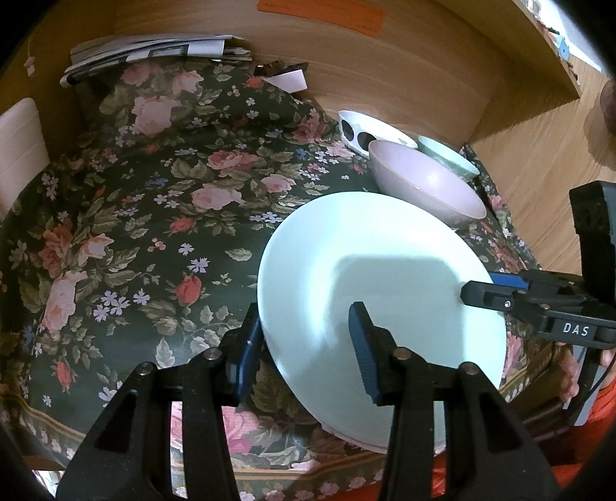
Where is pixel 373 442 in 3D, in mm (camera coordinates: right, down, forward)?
(28, 84, 73)

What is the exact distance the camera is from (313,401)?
0.087m

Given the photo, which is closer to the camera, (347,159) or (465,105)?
(347,159)

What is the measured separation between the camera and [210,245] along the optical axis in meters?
0.169

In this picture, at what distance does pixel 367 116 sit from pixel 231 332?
44.1cm

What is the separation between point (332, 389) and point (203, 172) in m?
0.235

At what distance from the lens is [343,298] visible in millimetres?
143

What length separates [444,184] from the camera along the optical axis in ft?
0.927

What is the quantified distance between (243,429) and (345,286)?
10.8 centimetres

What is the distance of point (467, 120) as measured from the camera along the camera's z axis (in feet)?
1.311

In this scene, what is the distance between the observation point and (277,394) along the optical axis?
11.3 cm

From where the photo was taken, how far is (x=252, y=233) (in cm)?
18.6

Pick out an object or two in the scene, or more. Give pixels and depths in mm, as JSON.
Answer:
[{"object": "dark floral cloth", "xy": [153, 231], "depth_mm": 164}, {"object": "pale green plate", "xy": [385, 278], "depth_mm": 160}]

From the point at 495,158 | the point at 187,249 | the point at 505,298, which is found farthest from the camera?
the point at 495,158

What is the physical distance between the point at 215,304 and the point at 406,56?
48.5 centimetres

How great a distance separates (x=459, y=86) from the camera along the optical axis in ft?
1.105

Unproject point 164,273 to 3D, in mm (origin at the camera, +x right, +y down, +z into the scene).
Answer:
(-100, 18, 143)

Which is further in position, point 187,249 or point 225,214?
point 225,214
